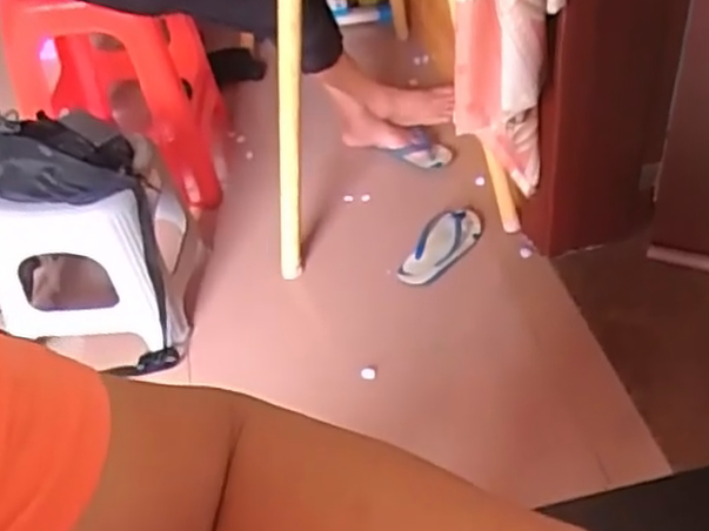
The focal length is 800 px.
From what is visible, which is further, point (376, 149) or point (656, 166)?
point (376, 149)

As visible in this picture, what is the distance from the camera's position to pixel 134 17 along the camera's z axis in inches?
58.13

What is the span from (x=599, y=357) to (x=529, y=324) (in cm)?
14.4

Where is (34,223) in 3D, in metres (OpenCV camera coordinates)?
(-0.494, -0.066, 1.306)

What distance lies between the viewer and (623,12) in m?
1.288

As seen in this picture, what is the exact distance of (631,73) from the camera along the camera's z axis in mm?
1378

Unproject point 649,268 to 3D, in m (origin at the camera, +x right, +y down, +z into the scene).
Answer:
(0.556, 0.006, 1.455)

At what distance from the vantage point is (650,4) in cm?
129.5

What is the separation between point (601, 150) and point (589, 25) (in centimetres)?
26.6

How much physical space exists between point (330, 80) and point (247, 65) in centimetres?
46.8

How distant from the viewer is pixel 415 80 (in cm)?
215.5

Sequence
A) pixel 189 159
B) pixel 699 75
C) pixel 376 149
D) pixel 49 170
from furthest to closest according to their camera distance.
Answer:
pixel 376 149 > pixel 189 159 > pixel 699 75 > pixel 49 170

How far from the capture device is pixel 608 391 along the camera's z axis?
1.444m

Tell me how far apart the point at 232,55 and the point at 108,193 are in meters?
1.010

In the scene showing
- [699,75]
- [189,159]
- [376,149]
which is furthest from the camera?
[376,149]

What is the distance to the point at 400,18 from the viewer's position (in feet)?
8.076

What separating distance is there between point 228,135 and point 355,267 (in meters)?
0.559

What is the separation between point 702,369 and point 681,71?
54.1 cm

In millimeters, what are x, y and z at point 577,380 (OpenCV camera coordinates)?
(419, 215, 1464)

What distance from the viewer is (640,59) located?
136.5 centimetres

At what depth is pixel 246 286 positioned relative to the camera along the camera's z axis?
1.705 meters

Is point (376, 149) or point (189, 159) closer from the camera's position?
point (189, 159)

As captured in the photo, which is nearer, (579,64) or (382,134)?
(579,64)
